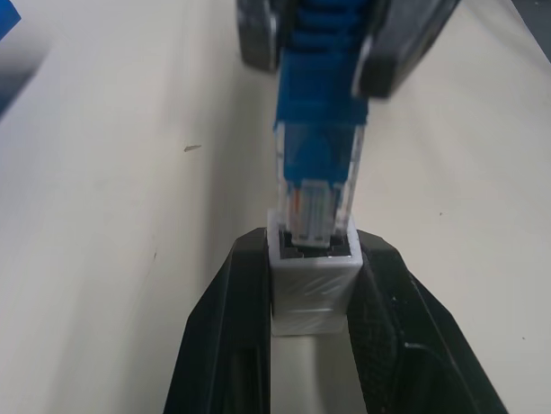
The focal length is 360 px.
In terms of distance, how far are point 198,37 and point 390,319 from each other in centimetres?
17.0

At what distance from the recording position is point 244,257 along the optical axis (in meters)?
0.073

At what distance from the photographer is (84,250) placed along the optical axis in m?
0.113

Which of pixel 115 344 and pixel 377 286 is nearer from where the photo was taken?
pixel 377 286

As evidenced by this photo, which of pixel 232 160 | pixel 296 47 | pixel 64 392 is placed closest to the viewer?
pixel 296 47

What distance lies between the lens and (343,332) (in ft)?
0.307

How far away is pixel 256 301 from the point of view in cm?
6.4

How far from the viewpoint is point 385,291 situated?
6.5 centimetres

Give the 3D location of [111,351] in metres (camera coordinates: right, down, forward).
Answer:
(-0.045, 0.040, 0.096)

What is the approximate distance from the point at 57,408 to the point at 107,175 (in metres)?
0.076

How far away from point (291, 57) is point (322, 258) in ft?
0.127

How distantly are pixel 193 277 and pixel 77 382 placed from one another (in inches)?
1.57

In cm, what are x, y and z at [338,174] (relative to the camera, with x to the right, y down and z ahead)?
(1.1, -0.6, 6.3)

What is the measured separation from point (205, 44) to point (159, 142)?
0.223 ft

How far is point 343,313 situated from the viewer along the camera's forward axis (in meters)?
0.086

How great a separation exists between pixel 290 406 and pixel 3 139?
0.145 metres

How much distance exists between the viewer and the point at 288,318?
0.285 feet

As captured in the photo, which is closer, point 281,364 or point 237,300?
point 237,300

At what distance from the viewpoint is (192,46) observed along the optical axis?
0.577 ft

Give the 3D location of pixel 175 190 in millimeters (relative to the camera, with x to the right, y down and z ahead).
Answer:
(-36, -6, 128)

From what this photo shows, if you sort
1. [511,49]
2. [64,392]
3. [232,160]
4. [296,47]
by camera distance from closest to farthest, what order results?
[296,47] < [64,392] < [232,160] < [511,49]

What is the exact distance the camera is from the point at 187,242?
0.116m

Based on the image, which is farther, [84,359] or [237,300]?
[84,359]
